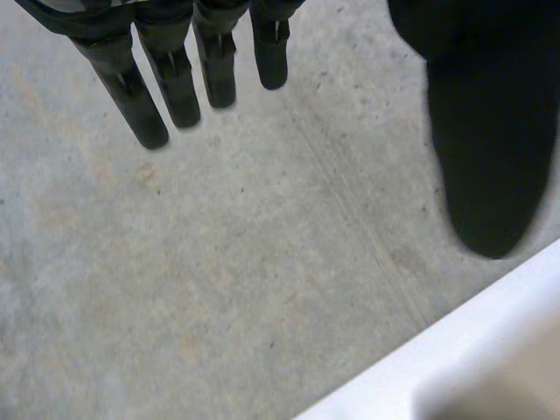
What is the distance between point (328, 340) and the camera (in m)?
0.50

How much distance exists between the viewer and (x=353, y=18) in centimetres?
58.5

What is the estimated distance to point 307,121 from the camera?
1.794ft

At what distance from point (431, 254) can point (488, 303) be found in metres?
0.10

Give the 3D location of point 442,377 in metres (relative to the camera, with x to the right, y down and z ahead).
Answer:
(0.179, 0.183, 0.377)

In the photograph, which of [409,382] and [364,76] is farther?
[364,76]

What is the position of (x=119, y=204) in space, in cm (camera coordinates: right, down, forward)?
(-23.5, -1.3, 49.9)

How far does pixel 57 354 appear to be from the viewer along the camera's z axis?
1.509 feet

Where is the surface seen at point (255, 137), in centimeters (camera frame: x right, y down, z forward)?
(-4.0, -11.7, 53.4)

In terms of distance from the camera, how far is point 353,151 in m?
0.55

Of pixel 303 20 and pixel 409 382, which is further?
pixel 303 20

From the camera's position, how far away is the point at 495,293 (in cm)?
49.5

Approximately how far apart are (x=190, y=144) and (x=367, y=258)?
31.9cm

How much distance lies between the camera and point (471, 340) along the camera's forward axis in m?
0.41

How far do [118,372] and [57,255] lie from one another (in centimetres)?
18.4

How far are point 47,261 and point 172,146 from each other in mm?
238

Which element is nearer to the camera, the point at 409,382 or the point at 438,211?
the point at 409,382

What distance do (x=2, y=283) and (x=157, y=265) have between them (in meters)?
0.21

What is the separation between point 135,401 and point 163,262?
189 mm

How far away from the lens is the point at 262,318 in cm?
49.3

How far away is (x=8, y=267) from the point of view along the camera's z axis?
471 mm
